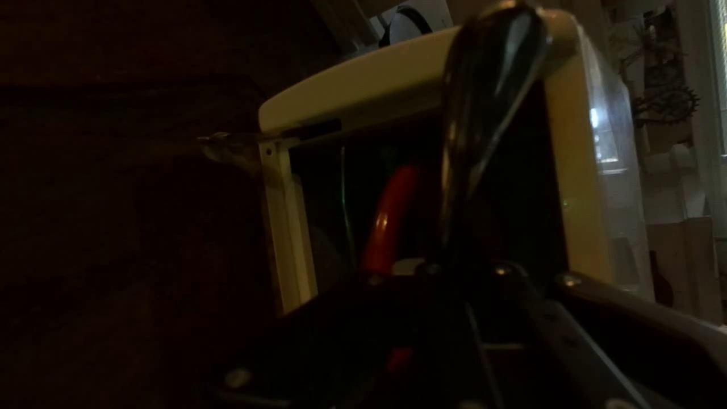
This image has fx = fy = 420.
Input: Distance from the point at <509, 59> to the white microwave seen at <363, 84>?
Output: 3.7 in.
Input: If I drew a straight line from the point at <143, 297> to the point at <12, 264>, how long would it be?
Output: 2.2 in.
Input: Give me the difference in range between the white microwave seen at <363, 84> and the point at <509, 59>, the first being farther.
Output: 3.2 in.
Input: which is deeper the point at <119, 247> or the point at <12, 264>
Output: The point at <119, 247>.
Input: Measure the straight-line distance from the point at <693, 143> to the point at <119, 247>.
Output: 81.7 in.
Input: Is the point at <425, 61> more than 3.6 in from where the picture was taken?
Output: Yes.
